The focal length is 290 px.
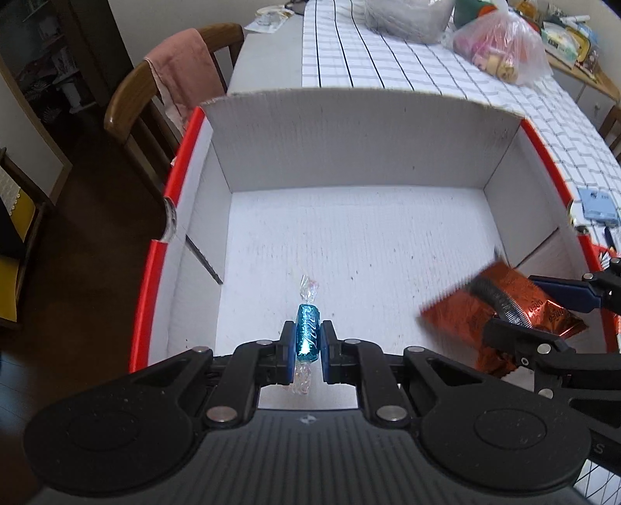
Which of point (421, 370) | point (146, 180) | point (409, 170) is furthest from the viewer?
point (146, 180)

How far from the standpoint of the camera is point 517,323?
0.132 metres

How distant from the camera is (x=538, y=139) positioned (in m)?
0.169

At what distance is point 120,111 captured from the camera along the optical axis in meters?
0.388

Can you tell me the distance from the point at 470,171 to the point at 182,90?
1.957 ft

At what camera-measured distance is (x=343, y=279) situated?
0.238 metres

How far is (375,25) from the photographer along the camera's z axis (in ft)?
1.542

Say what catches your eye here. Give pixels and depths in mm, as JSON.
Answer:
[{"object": "white cardboard box", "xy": [349, 147], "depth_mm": 236}, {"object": "blue foil-wrapped candy", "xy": [308, 330], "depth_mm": 138}, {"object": "packet", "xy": [500, 307], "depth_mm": 146}, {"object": "pink cloth", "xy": [182, 73], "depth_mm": 499}]

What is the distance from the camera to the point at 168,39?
1.462 feet

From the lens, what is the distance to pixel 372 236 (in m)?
0.254

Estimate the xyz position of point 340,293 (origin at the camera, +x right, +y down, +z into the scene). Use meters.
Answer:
(0.027, 0.028, 0.233)

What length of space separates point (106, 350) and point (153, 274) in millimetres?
1106

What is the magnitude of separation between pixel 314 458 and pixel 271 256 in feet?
0.687

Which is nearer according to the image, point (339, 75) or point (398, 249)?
point (398, 249)

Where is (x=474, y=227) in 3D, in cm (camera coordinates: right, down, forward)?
(16.7, -3.2, 25.5)

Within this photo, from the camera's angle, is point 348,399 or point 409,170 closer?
point 348,399

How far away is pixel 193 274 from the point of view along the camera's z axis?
0.181 m

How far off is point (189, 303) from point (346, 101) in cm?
18.1
